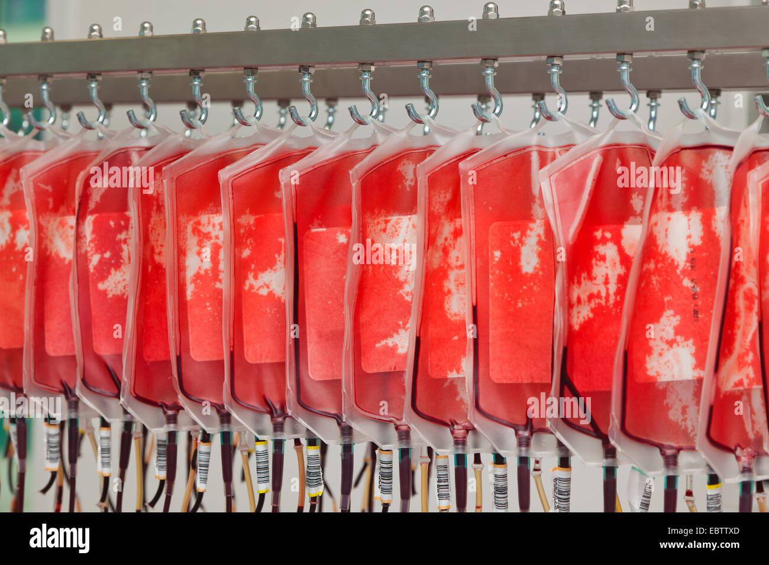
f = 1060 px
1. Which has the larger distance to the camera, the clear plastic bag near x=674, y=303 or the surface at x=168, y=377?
It would be the surface at x=168, y=377.
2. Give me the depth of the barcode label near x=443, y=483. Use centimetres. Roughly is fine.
64 cm from the camera.
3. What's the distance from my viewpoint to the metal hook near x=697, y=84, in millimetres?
Looks like 578 mm.
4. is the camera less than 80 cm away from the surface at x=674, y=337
yes
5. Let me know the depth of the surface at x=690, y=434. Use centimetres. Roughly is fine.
It's 57 cm away.
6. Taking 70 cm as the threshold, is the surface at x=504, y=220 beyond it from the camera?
no
